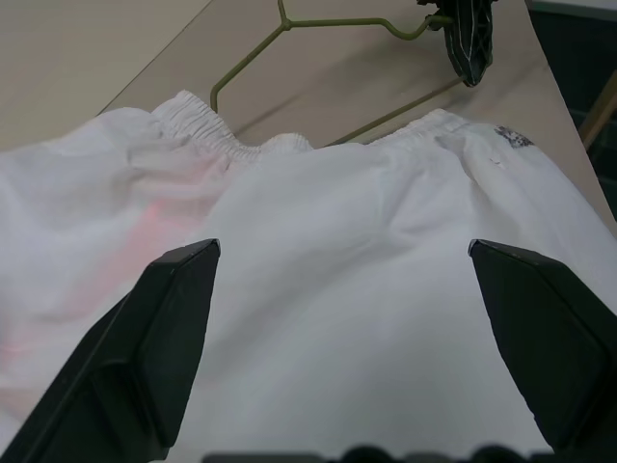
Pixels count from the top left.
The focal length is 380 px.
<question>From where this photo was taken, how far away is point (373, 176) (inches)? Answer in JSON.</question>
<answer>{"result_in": 8.8}</answer>
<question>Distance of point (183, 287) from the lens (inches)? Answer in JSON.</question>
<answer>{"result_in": 3.0}</answer>
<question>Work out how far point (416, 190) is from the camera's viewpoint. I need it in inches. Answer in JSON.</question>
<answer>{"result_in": 8.7}</answer>
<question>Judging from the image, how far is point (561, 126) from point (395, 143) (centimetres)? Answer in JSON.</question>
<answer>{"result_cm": 13.8}</answer>
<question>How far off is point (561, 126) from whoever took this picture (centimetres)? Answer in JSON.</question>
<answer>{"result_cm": 28.0}</answer>
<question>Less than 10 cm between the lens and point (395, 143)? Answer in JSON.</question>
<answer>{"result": false}</answer>
